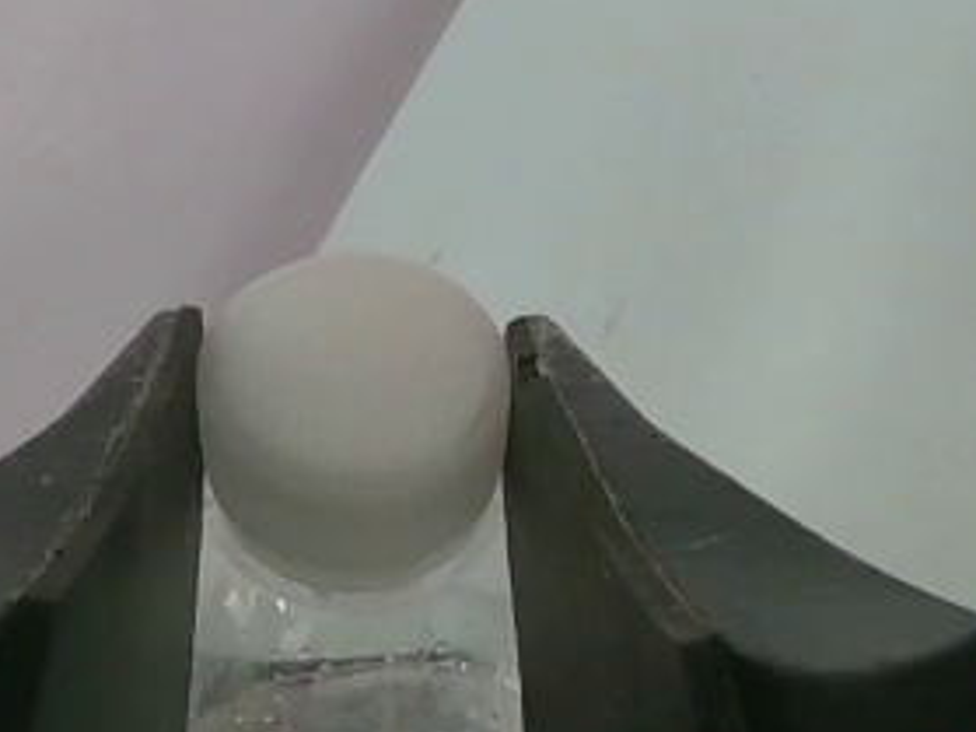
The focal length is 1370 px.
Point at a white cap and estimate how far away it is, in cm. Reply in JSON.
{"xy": [348, 369], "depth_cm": 13.5}
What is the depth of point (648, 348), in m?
0.642
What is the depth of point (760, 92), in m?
0.687
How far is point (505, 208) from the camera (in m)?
0.769
